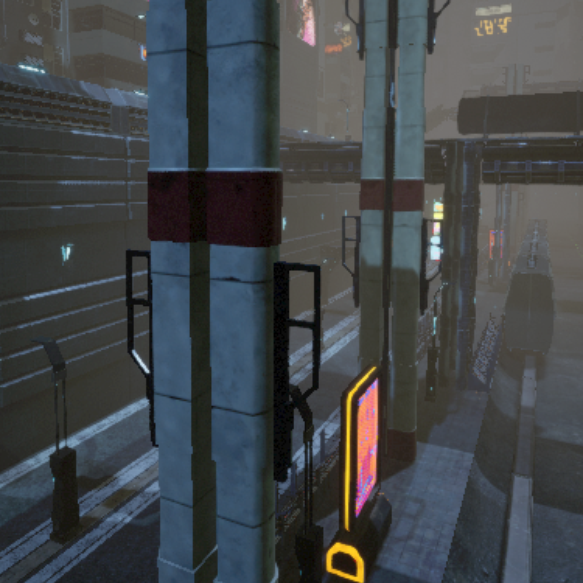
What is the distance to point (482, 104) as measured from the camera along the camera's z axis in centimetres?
2634

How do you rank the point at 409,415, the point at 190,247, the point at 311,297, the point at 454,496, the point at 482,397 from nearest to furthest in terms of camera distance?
the point at 190,247, the point at 454,496, the point at 409,415, the point at 482,397, the point at 311,297

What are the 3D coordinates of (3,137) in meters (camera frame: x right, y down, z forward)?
(-9.51, -5.21, 16.64)

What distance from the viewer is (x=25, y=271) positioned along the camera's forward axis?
18.4 metres

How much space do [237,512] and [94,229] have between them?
15516 mm

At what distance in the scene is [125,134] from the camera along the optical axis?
21644 millimetres

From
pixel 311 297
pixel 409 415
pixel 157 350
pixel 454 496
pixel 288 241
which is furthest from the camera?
pixel 311 297

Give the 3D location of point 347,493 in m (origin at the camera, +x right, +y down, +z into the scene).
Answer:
(1.46, 4.96, 13.15)

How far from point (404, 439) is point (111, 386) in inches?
499

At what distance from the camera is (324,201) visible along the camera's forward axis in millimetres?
40481

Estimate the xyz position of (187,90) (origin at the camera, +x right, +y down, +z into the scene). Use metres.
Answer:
(-1.55, -3.03, 7.23)

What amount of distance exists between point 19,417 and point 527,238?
47764mm

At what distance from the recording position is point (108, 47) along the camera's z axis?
3116 cm

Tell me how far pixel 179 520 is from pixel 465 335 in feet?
59.8

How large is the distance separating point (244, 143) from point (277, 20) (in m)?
1.87

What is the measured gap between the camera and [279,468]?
8.13 metres

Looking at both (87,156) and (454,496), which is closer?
(454,496)

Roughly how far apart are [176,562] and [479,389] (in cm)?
1907

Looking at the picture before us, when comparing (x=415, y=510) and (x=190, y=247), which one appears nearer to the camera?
(x=190, y=247)

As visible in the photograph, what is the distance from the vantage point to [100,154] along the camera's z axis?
20.2 meters

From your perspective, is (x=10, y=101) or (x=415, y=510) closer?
(x=415, y=510)

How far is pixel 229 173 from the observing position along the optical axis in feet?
23.4

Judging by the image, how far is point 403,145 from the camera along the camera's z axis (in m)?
16.3
